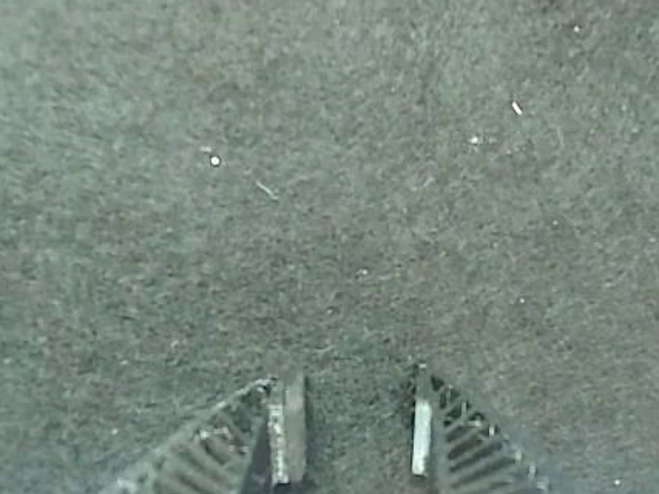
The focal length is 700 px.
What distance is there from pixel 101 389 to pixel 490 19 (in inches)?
3.80

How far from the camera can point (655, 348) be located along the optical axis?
5.36 inches

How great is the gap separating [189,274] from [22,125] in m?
0.037

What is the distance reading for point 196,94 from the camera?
123 mm

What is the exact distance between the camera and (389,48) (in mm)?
127

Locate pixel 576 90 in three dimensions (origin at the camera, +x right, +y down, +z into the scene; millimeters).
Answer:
(46, -29, 131)

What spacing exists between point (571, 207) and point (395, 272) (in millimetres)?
36

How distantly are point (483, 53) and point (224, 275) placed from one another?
6.2cm

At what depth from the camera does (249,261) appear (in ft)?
0.415

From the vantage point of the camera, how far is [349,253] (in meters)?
0.129

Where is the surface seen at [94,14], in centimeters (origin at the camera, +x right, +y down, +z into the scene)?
(-3.9, -3.9, 12.0)

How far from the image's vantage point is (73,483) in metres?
0.126

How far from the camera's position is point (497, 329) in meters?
0.133

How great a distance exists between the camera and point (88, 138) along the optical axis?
0.121m

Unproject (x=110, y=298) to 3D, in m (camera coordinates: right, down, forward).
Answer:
(-0.039, 0.009, 0.124)

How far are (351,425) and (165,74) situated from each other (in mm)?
72

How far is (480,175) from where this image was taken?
0.131 meters

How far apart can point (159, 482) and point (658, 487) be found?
9.7 cm
